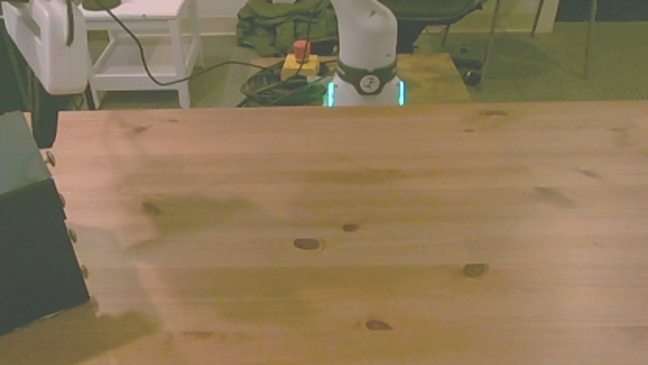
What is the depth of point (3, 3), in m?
0.656
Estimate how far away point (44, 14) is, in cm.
51.8
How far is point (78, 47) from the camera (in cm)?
53.3
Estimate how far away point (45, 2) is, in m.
0.531
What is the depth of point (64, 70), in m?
0.533
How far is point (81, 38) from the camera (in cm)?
53.2
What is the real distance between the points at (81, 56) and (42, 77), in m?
0.041
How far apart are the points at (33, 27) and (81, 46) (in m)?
0.068
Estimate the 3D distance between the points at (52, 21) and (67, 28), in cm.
1.5
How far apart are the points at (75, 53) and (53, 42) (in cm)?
2.1
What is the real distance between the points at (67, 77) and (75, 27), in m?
0.045
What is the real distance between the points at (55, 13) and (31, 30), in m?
0.059
